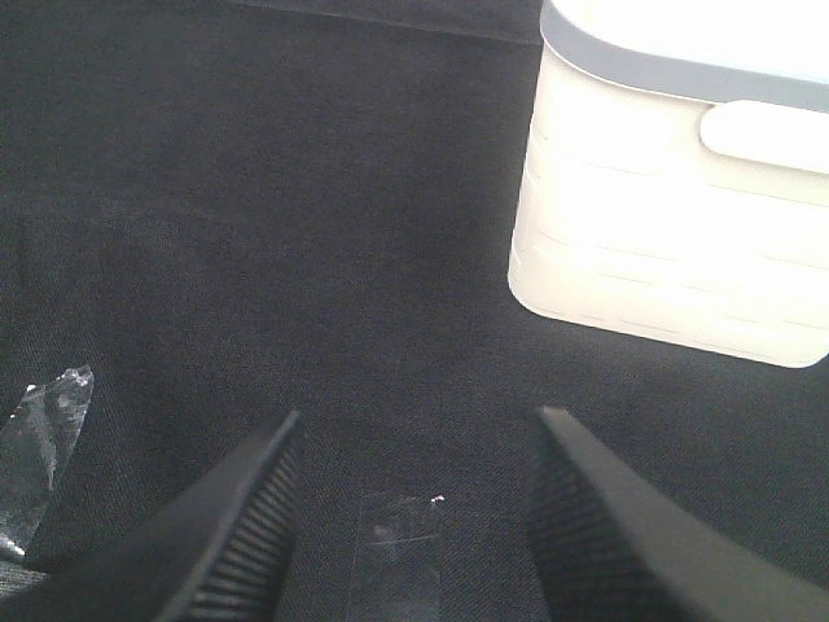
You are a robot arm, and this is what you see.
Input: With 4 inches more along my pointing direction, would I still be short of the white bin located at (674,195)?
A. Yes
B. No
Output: A
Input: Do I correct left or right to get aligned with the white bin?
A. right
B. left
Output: A
